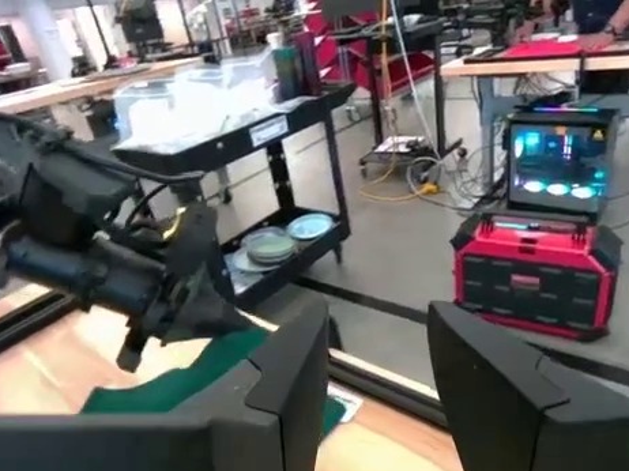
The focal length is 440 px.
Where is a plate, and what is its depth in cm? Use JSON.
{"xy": [311, 225], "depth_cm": 216.5}
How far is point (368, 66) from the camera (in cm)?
320.0
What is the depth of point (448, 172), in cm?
317.4
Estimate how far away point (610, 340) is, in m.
1.558
